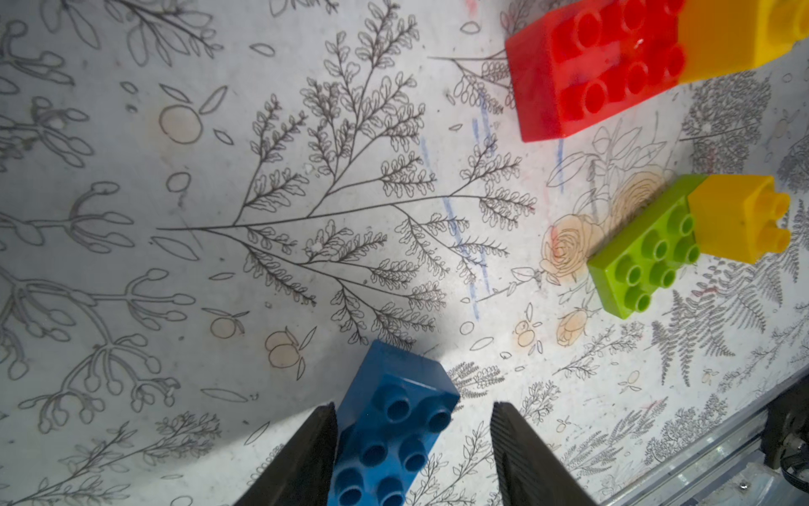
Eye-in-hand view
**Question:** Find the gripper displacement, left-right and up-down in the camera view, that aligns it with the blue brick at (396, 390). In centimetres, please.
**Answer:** 0.4 cm left, 1.3 cm up

